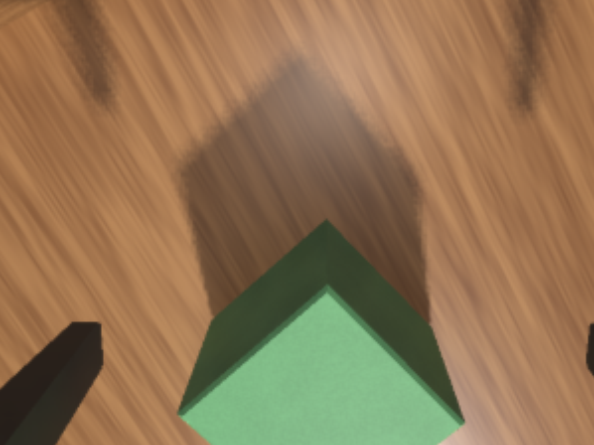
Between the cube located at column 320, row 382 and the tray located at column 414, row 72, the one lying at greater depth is the tray.
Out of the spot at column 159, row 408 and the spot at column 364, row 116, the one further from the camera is the spot at column 159, row 408.
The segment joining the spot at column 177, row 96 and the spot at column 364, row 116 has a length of two inches.
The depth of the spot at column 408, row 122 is six inches.
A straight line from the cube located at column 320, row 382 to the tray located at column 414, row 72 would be three inches long.
